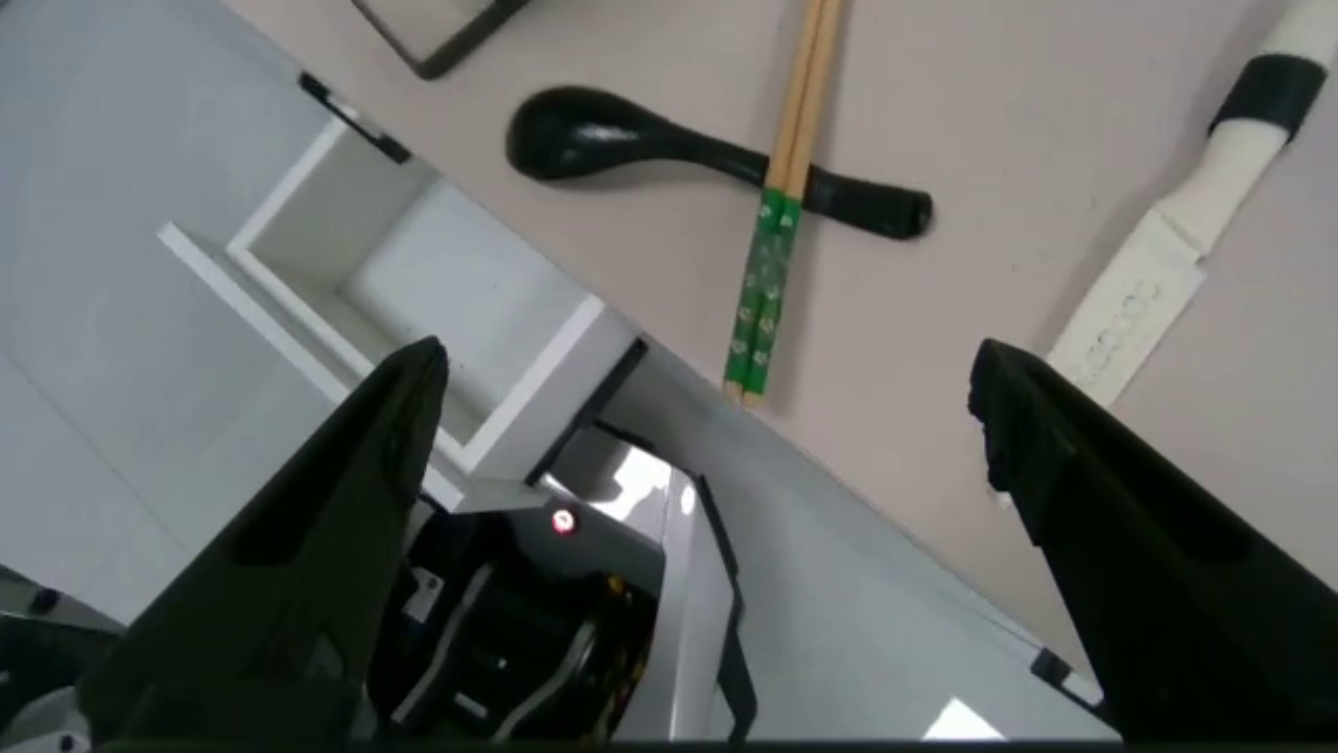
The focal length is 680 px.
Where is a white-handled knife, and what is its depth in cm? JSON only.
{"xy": [1150, 281], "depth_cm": 22.5}
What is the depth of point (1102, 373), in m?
0.22
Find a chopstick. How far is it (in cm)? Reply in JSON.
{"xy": [778, 168], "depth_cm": 23.9}
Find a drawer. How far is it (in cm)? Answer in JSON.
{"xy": [368, 262], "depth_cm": 74.8}
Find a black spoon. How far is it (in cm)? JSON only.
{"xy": [582, 132], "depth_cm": 24.7}
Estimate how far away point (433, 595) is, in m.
0.86
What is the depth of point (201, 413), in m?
1.20
